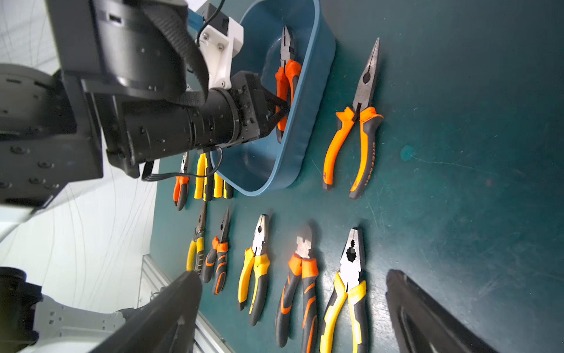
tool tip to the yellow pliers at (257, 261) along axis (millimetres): 154
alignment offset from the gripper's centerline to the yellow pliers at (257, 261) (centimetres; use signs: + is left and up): (+4.9, -16.5)
